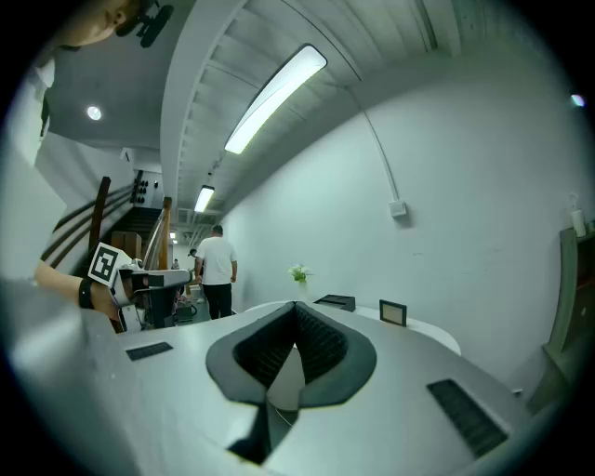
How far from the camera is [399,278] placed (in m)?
0.694

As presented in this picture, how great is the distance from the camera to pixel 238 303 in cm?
236.7

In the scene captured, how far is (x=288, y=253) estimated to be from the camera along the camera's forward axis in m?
1.401

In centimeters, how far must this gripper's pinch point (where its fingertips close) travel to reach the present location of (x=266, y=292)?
174.3

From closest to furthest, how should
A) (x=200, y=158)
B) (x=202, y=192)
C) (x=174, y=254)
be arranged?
1. (x=200, y=158)
2. (x=202, y=192)
3. (x=174, y=254)

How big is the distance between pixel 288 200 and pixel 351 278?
0.968 m

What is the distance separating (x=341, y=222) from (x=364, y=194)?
0.838 feet

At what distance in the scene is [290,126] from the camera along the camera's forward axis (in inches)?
56.31

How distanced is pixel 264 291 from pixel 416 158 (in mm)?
1954

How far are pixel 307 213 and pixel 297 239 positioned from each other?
0.259 meters

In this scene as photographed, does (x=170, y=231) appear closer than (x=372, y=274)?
No

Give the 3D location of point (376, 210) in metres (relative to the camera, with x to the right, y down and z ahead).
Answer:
(0.510, -0.161, 0.813)

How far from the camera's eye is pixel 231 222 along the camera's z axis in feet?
8.818

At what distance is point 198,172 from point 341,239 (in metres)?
2.459

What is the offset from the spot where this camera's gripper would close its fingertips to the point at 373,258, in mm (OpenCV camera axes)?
(492, 93, 712)

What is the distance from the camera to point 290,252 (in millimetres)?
1382

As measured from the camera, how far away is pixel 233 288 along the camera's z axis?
252.9cm

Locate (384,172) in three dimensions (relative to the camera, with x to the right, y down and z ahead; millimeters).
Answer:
(565, -409, 772)

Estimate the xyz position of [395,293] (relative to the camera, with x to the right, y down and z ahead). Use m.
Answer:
(0.587, 0.342, 0.699)

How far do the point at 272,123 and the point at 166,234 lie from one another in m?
2.484

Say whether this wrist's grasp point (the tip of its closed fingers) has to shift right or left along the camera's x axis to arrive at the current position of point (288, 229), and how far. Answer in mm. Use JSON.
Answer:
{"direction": "left", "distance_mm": 75}

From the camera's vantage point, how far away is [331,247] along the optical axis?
1049 millimetres

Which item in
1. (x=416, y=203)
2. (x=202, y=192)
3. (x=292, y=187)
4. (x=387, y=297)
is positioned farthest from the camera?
(x=202, y=192)

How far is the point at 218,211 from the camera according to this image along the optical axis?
329.2cm

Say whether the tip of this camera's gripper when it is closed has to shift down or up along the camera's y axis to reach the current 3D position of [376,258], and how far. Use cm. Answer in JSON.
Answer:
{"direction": "down", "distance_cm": 9.2}

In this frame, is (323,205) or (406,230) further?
(323,205)

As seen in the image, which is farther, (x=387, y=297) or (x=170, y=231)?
(x=170, y=231)
